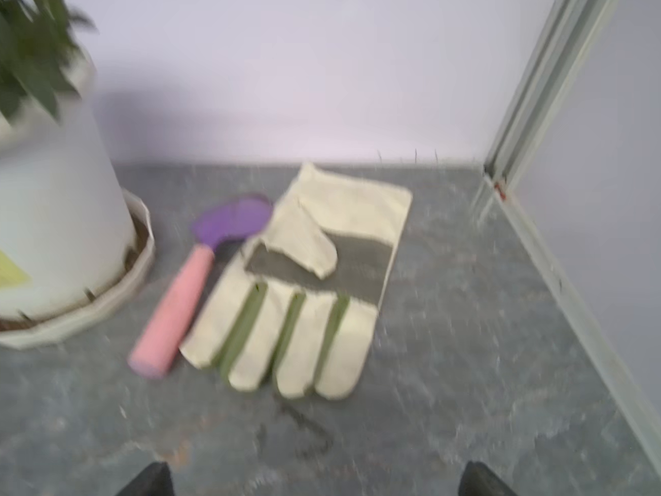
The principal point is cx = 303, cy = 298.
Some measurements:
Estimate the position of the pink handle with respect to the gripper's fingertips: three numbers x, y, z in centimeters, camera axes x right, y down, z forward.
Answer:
[-10.0, -5.1, 17.6]
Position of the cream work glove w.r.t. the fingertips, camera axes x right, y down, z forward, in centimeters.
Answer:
[-1.2, -4.4, 18.4]
